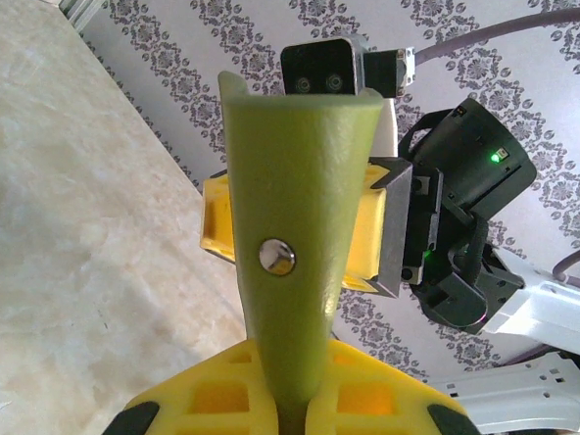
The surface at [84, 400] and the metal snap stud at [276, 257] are 34.2 centimeters apart.
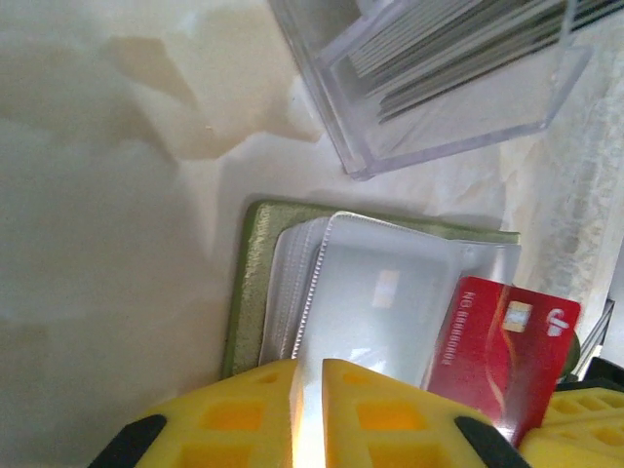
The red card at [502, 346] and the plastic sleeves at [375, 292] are 6.7 centimeters apart.
